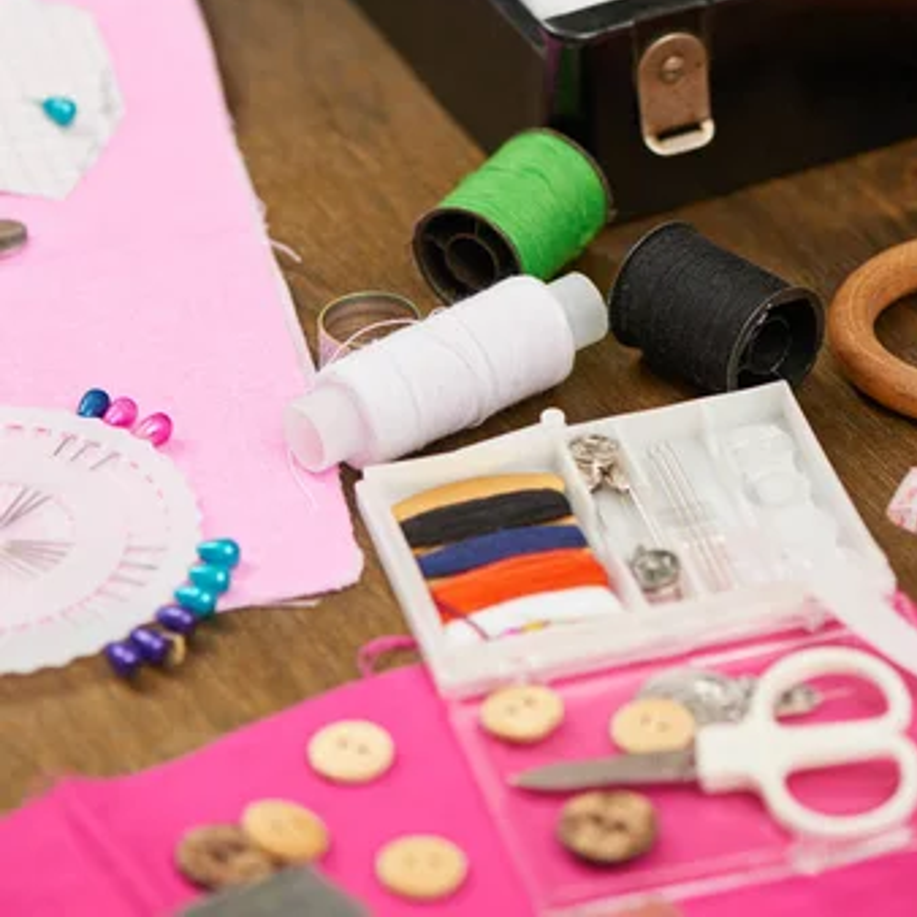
1. does the camera sit more than 46 in from the surface at [595, 307]
Reply YES or NO.
NO
2. Distance of the surface at [861, 66] from the lens?
35.7 in
3. How far do you reckon the black thread spool at [712, 313] is from the white thread spool at [446, 373]?
2.0 in
